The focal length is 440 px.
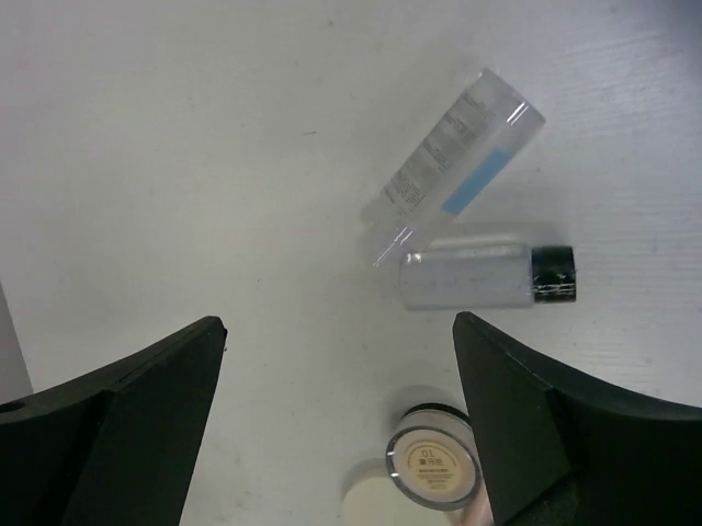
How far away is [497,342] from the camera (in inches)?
4.36

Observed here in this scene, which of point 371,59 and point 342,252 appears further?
point 342,252

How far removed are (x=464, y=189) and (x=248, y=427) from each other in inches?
10.51

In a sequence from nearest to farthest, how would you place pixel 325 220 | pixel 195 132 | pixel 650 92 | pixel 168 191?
1. pixel 650 92
2. pixel 325 220
3. pixel 195 132
4. pixel 168 191

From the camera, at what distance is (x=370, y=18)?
24.4 centimetres

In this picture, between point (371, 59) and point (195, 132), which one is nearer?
point (371, 59)

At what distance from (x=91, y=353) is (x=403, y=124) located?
1.227ft

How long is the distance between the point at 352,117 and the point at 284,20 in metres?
0.074

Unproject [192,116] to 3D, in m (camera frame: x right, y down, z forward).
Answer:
(-0.115, -0.107, 0.307)

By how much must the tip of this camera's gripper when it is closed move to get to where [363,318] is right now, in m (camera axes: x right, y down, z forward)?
(0.012, 0.016, 0.144)

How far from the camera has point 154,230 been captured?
349 millimetres

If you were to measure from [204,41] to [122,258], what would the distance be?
0.636ft

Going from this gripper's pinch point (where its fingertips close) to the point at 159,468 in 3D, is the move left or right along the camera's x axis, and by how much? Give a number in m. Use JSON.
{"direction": "left", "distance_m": 0.040}

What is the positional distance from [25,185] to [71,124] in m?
0.094

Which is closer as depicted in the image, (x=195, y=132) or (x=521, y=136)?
(x=521, y=136)

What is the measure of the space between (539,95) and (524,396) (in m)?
0.186

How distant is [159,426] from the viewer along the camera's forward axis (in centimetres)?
10.1

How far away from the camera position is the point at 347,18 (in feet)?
0.818

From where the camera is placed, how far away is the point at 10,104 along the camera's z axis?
379 millimetres

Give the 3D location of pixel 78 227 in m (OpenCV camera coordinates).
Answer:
(-0.246, -0.035, 0.384)

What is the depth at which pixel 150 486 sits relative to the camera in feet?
0.316

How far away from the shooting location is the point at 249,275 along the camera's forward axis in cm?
32.3

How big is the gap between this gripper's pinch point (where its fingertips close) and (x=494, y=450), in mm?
64

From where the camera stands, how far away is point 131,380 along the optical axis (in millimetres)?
89

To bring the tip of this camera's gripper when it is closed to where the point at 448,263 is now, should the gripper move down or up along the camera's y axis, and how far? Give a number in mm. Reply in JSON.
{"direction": "up", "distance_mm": 21}

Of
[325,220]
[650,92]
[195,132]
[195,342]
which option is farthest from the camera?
[195,132]

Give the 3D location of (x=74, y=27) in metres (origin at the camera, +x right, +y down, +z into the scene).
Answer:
(-0.215, -0.184, 0.330)
